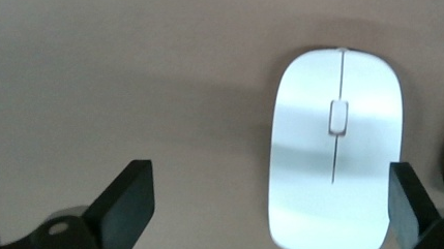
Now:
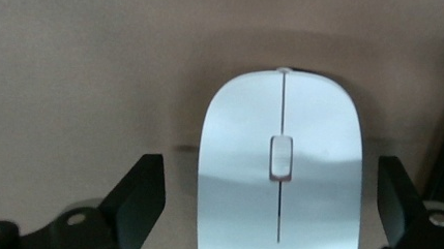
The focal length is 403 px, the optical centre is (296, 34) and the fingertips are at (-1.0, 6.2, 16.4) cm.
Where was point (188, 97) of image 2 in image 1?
[266, 68]
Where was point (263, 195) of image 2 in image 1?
[323, 146]
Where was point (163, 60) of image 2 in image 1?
[246, 37]
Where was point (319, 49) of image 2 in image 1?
[371, 34]
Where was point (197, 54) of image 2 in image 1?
[274, 34]
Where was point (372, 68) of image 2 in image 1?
[413, 52]
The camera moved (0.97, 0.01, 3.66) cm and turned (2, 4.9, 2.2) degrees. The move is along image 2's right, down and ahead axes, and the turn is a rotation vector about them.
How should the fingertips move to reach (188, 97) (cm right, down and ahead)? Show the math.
In image 1: (266, 68)
Lens distortion: small
Corrected for the turn = (266, 68) rotated by (-2, -4.9, -2.2) degrees = (232, 84)
Shift in x = 232 - 188 = 44 px
Pixels from centre = 232 - 296 = -64 px
Depth = (focal length * move right - pixels from centre * move ahead) / shift = (403 * 0.97 - (-64) * 3.66) / 44 = (390.91 - (-234.24)) / 44 = 625.15 / 44 = 14.2 cm
Right of the camera = (x - centre x) * depth / focal length = (188 - 296) * 14.2 / 403 = -3.8 cm
Down from the camera = (y - centre y) * depth / focal length = (97 - 34) * 14.2 / 403 = 2.2 cm
Offset = (right, down, depth) - fingertips = (-3.8, 2.2, 14.2) - (-1.0, 6.2, 16.4) = (-2.8, -4.0, -2.2) cm
If I closed now, would that point be between the fingertips? no
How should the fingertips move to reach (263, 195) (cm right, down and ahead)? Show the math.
In image 1: (323, 146)
Lens distortion: small
Corrected for the turn = (323, 146) rotated by (-2, -4.9, -2.2) degrees = (293, 161)
Shift in y = 161 - 195 = -34 px
Pixels from centre = 161 - 34 = 127 px
Depth = (focal length * move down - pixels from centre * move ahead) / shift = (403 * 0.01 - 127 * 3.66) / (-34) = (4.03 - 464.82) / (-34) = -460.79 / (-34) = 13.6 cm
Right of the camera = (x - centre x) * depth / focal length = (263 - 296) * 13.6 / 403 = -1.1 cm
Down from the camera = (y - centre y) * depth / focal length = (195 - 34) * 13.6 / 403 = 5.4 cm
Offset = (right, down, depth) - fingertips = (-1.1, 5.4, 13.6) - (-1.0, 6.2, 16.4) = (-0.1, -0.8, -2.8) cm
If I closed now, would that point be between the fingertips? maybe
